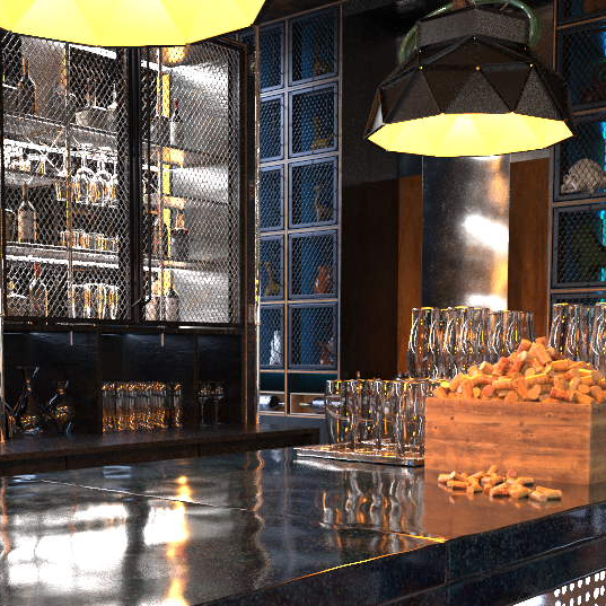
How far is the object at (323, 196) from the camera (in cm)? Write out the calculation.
Endpoints: (330, 168), (332, 222)
Actual size ≈ 33.4 cm
Size in pixels = √((332 - 330)² + (222 - 168)²) = 54 px
Focal length ≈ 1000 px
Distance = focal length · actual size / size in pixels = 1000 · 33.4 / 54 = 618.5 cm
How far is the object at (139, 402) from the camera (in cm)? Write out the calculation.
Endpoints: (139, 382), (140, 429)
Actual size ≈ 24.4 cm
Size in pixels = √((140 - 139)² + (429 - 382)²) = 47 px
Distance = focal length · actual size / size in pixels = 1000 · 24.4 / 47 = 519.1 cm
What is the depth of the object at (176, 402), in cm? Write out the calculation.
Endpoints: (175, 382), (175, 428)
Actual size ≈ 23.5 cm
Size in pixels = 428 - 382 = 46 px
Distance = focal length · actual size / size in pixels = 1000 · 23.5 / 46 = 510.9 cm
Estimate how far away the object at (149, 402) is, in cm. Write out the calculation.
Endpoints: (145, 382), (151, 428)
Actual size ≈ 23.5 cm
Size in pixels = √((151 - 145)² + (428 - 382)²) = 46 px
Distance = focal length · actual size / size in pixels = 1000 · 23.5 / 46 = 510.9 cm
